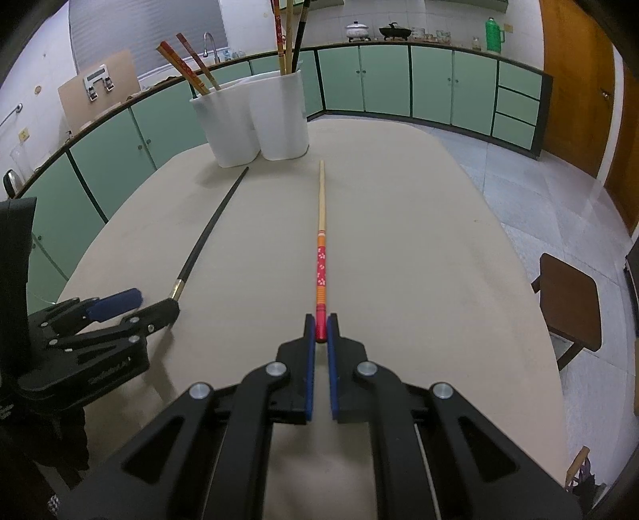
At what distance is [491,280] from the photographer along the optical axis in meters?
0.145

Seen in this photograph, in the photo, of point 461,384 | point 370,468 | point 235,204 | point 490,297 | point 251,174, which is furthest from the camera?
point 251,174

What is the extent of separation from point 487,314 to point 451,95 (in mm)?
2086

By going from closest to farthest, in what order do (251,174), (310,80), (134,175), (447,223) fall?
(447,223) < (251,174) < (134,175) < (310,80)

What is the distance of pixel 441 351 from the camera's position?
0.396ft

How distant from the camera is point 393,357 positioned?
0.125 metres

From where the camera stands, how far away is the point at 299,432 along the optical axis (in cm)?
10.3

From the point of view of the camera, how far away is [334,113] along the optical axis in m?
2.185

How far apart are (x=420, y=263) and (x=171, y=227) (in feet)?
0.862

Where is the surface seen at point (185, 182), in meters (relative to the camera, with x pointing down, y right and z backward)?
(-0.125, -0.212, -0.329)

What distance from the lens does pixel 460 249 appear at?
16.8 centimetres

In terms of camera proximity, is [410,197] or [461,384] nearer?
[461,384]

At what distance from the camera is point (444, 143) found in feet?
4.777

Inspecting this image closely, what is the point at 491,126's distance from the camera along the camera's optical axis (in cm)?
137.2

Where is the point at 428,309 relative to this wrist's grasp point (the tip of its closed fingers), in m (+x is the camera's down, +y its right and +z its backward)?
(-0.007, 0.067, -0.012)

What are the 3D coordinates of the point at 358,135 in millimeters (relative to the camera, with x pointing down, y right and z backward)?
(-199, 59, -345)

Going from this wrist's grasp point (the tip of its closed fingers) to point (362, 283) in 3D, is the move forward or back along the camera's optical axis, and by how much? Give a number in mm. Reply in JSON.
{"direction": "forward", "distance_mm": 33}

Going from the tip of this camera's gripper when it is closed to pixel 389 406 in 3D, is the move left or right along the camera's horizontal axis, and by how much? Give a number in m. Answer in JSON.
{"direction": "right", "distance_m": 0.018}

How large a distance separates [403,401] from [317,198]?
0.677 feet

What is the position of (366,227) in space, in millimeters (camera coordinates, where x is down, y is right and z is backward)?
(-28, 38, -198)

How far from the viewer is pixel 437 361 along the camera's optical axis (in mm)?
117

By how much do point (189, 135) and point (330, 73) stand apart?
1502 millimetres

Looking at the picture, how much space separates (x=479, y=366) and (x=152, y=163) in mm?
1647

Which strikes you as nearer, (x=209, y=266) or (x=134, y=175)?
(x=209, y=266)

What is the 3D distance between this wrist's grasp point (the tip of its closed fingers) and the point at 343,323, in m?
0.020

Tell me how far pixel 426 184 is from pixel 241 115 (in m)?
0.244

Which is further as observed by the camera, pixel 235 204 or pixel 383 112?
pixel 383 112
